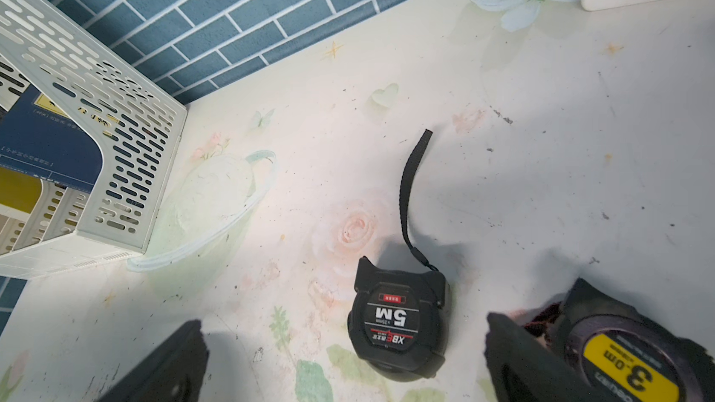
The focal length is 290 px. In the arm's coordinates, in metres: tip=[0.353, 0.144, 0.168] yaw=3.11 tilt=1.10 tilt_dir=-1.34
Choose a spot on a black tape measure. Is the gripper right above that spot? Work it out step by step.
Black tape measure: pixel (397, 317)
Going straight down, the gripper lands at: (421, 346)
Offset right in the image ≈ -0.015 m
Offset up in the image ≈ 0.017 m
Image right, in the arm's axes = (cos(yaw), sin(yaw)) = (cos(3.11), sin(3.11)) = (-1.000, 0.032)
Image up, in the arm's axes = (-sin(yaw), cos(yaw)) = (-0.032, -1.000)
Move = offset right × image right + offset up × image up = -0.015 × (-1.000, 0.032) + 0.017 × (-0.032, -1.000) = (0.014, -0.017) m
Target = tip + move = (0.353, 0.144) + (0.014, -0.017) = (0.367, 0.127) m
Distance to move = √(0.014² + (-0.017)²) = 0.022 m
Lined up (within 0.02 m)? 0.022 ≥ 0.02, so no
